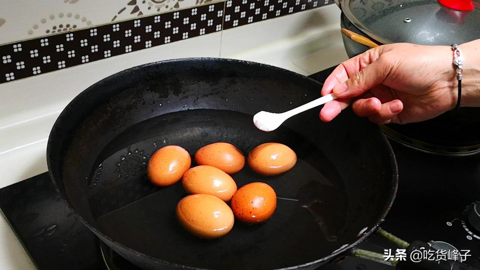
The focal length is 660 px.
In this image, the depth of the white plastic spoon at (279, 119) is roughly 60.3 centimeters.
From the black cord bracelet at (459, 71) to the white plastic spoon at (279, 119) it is 16.7 centimeters.
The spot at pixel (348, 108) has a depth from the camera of 62.7 centimeters.
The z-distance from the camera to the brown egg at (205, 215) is 53.8 centimeters.
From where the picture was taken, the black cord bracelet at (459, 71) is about 59.2 centimeters away.
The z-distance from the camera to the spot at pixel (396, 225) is 61.1 centimeters.
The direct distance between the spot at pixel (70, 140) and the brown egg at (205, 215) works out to 13.6 centimeters.
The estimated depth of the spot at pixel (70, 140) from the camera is 56.7 centimeters.
